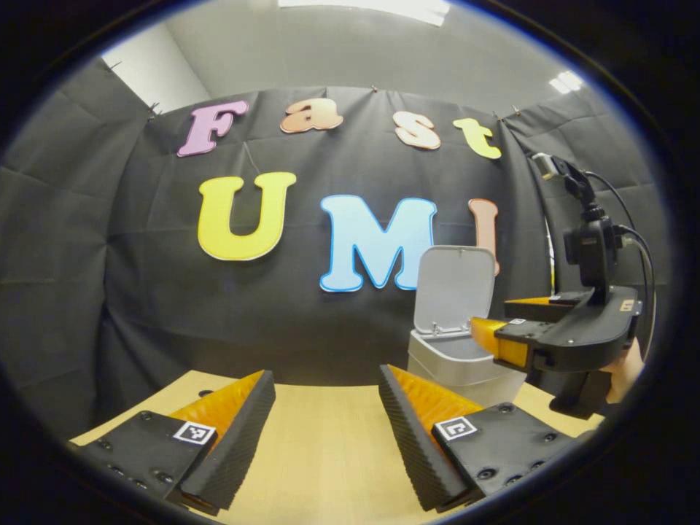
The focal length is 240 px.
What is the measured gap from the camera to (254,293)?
0.717 meters

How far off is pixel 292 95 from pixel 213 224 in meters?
0.832

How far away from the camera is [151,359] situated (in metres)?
0.638

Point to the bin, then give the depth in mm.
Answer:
[454, 361], 313 mm

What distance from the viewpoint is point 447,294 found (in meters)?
0.537

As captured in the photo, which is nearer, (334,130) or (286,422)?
(286,422)

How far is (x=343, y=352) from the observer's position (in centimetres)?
73.6

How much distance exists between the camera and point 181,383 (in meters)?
0.537

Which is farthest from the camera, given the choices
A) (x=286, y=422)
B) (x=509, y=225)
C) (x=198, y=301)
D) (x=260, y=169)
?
(x=509, y=225)

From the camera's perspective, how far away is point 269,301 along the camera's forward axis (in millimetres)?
721

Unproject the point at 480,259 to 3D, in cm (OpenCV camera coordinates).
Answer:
(34.6, -1.1, 54.5)

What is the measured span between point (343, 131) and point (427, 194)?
46.2 centimetres

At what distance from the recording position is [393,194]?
0.837m

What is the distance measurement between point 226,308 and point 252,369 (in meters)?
0.270

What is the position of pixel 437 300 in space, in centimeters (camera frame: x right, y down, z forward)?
(21.7, 10.4, 53.5)

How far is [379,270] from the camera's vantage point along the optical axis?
2.551 feet

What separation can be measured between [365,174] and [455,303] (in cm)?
60.9
